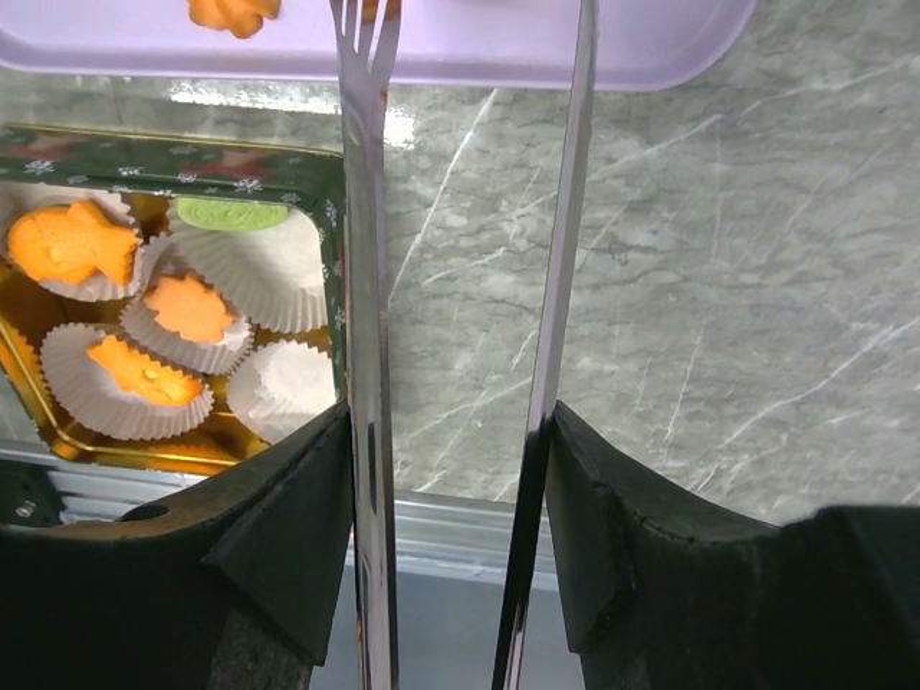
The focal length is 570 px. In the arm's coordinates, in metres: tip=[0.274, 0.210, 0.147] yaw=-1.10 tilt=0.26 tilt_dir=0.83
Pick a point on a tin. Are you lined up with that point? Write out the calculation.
Tin: pixel (173, 155)
Spot straight below the gripper: (489, 206)
Gap right in the picture ~ -0.130 m
Gap up in the picture ~ 0.029 m
Picture right, in the arm's axes = (cos(yaw), sin(yaw)) = (cos(-1.10), sin(-1.10)) = (0.454, -0.891)
Picture up, in the arm's axes = (-sin(yaw), cos(yaw)) = (0.891, 0.454)
Move = gap right * picture right + gap up * picture up = -0.130 * (0.454, -0.891) + 0.029 * (0.891, 0.454) = (-0.033, 0.129) m
New position = tip + move = (0.274, 0.210) + (-0.033, 0.129) = (0.241, 0.339) m
Length of the move = sqrt((-0.033)**2 + 0.129**2) = 0.133 m
Lined up (within 0.02 m)? 0.133 >= 0.02, so no
